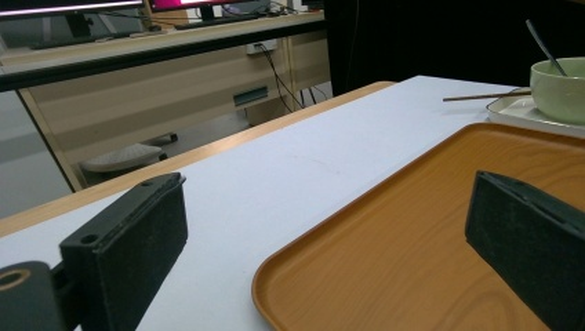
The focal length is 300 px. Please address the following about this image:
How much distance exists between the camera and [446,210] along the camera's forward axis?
0.862 feet

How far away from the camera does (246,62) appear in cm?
147.6

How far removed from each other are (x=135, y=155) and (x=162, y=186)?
186.2cm

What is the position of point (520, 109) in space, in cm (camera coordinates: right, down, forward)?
(33.2, -8.0, 43.0)

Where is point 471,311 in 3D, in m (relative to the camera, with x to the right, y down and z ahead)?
(0.108, 0.089, 0.179)

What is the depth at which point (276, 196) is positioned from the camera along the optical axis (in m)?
0.32

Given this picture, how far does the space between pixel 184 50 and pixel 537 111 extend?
102.9cm

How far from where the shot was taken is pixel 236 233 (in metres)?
0.27

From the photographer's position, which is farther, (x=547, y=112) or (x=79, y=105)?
(x=79, y=105)

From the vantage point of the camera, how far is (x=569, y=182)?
276 millimetres

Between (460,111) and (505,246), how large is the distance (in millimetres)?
460

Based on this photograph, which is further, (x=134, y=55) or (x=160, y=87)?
(x=160, y=87)

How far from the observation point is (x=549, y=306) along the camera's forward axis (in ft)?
0.21

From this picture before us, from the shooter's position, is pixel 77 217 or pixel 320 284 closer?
pixel 320 284

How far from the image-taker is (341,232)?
9.97 inches

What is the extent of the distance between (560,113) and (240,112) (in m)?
2.27

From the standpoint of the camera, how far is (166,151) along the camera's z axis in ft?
6.37
